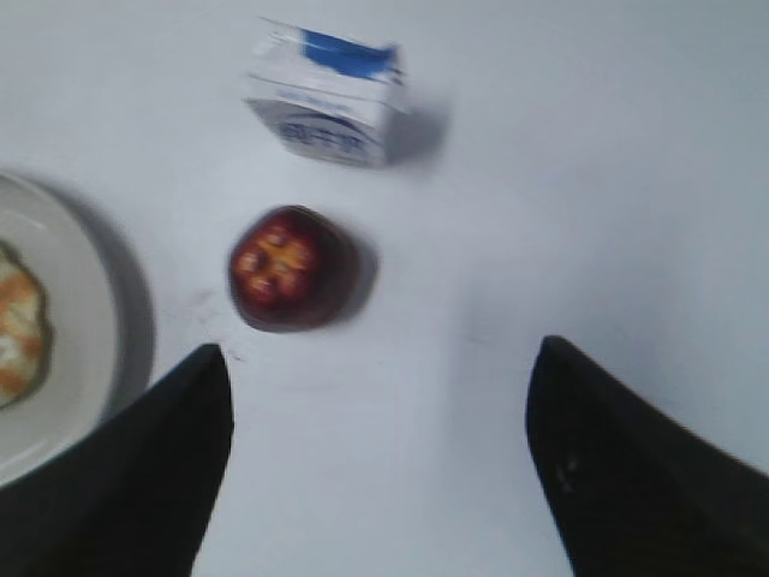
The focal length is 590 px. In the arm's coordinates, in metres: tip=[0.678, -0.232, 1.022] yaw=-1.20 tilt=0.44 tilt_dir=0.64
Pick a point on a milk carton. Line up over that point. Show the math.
Milk carton: at (327, 91)
Spot straight below the gripper: (421, 308)
Gap right in the picture ≈ -0.038 m
Gap up in the picture ≈ 0.102 m
Picture right, in the arm's axes = (cos(yaw), sin(yaw)) = (cos(-1.20), sin(-1.20)) = (0.362, -0.932)
Picture up, in the arm's axes = (-sin(yaw), cos(yaw)) = (0.932, 0.362)
Move = gap right × picture right + gap up × picture up = -0.038 × (0.362, -0.932) + 0.102 × (0.932, 0.362) = (0.081, 0.072) m
Target = tip + move = (0.678, -0.232) + (0.081, 0.072) = (0.759, -0.160) m
Distance to move = √(0.081² + 0.072²) = 0.108 m
Lined up already (within 0.02 m)? 0.108 ≥ 0.02, so no
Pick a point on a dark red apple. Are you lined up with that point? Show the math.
Dark red apple: at (290, 267)
Spot straight below the gripper: (421, 308)
Gap right in the picture ≈ -0.059 m
Gap up in the picture ≈ 0.025 m
Picture right, in the arm's axes = (cos(yaw), sin(yaw)) = (cos(-1.20), sin(-1.20)) = (0.362, -0.932)
Picture up, in the arm's axes = (-sin(yaw), cos(yaw)) = (0.932, 0.362)
Move = gap right × picture right + gap up × picture up = -0.059 × (0.362, -0.932) + 0.025 × (0.932, 0.362) = (0.002, 0.064) m
Target = tip + move = (0.678, -0.232) + (0.002, 0.064) = (0.680, -0.168) m
Distance to move = √(0.002² + 0.064²) = 0.064 m
Lined up (within 0.02 m)? 0.064 ≥ 0.02, so no
